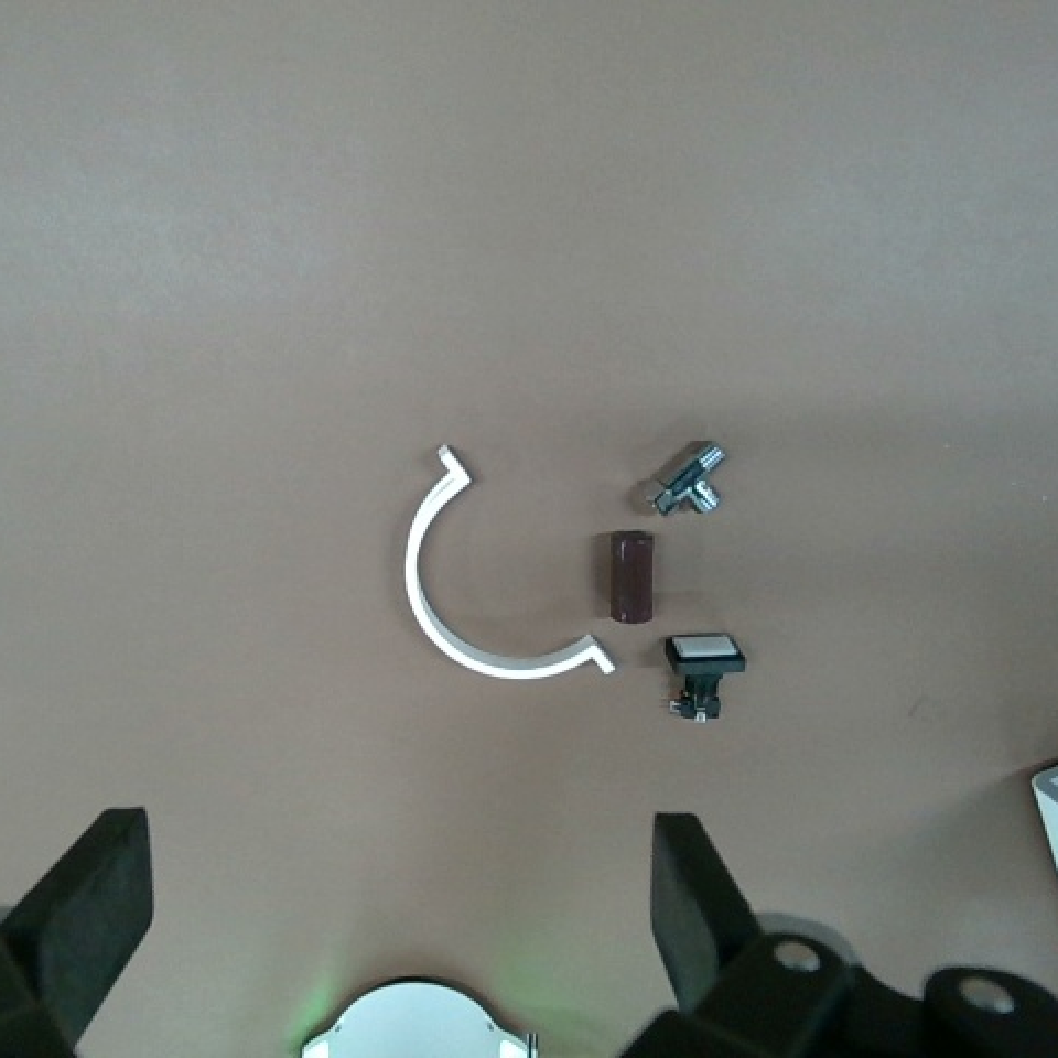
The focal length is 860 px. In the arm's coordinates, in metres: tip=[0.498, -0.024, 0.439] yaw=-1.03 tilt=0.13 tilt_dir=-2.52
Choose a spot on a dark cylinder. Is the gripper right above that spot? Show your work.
Dark cylinder: pixel (631, 545)
Going straight down, the gripper lands at: (431, 493)
Gap right in the picture ~ 0.136 m
Gap up in the picture ~ -0.037 m
Picture right, in the arm's axes = (cos(yaw), sin(yaw)) = (cos(-1.03), sin(-1.03)) = (0.515, -0.857)
Picture up, in the arm's axes = (-sin(yaw), cos(yaw)) = (0.857, 0.515)
Move = gap right * picture right + gap up * picture up = 0.136 * (0.515, -0.857) + (-0.037) * (0.857, 0.515) = (0.038, -0.136) m
Target = tip + move = (0.498, -0.024) + (0.038, -0.136) = (0.536, -0.160) m
Distance to move = sqrt(0.038**2 + (-0.136)**2) = 0.141 m
Lined up (within 0.02 m)? 0.141 >= 0.02, so no
